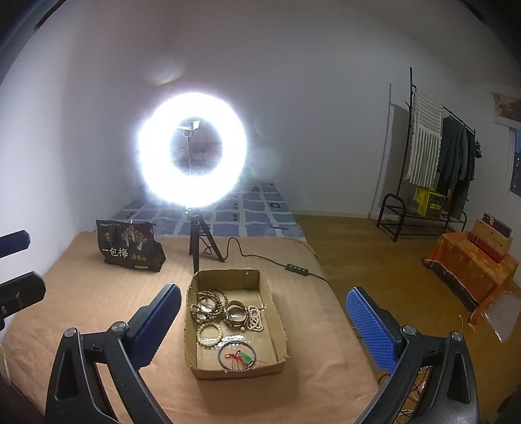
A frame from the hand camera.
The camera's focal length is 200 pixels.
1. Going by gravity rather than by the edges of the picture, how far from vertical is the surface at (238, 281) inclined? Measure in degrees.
approx. 7 deg
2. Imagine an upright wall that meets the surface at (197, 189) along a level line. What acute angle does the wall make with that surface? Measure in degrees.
approx. 1 deg
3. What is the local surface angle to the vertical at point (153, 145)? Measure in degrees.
approx. 12 deg
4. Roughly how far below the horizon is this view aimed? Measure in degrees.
approx. 20 deg
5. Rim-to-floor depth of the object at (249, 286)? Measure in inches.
approx. 2.2 inches
